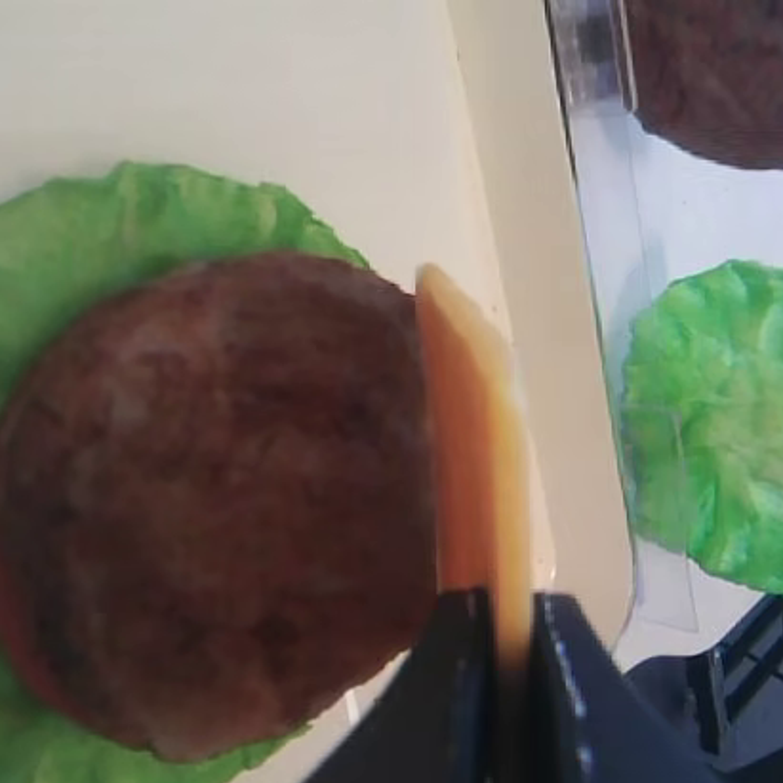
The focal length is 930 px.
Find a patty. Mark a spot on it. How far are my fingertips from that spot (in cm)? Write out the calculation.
Where the fingertips would meet: at (509, 631), depth: about 12.1 cm
Patty: at (204, 519), depth: about 15.6 cm
Ahead = object depth - fingertip depth = 15.6 - 12.1 = 3.5 cm
Right of the fingertips: about -5.0 cm
Down from the fingertips: about -1.1 cm
Straight-line distance = sqrt(ahead^2 + right^2 + down^2) = sqrt(3.5^2 + (-5.0)^2 + (-1.1)^2) = 6.2 cm
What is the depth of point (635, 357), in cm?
30.5
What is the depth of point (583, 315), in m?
0.261
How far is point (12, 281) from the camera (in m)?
0.149
